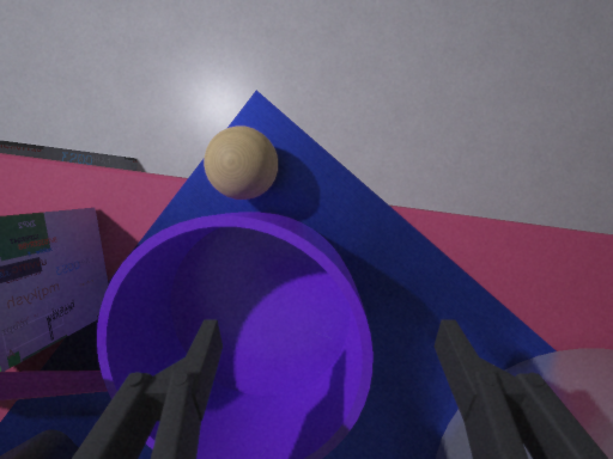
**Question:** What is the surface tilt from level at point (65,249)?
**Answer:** 90 degrees

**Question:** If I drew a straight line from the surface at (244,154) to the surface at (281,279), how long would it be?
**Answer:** 3 inches

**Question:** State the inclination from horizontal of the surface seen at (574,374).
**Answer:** 89 degrees

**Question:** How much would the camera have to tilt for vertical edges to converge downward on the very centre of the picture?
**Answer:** 9 degrees

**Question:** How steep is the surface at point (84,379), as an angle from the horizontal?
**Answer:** 90 degrees

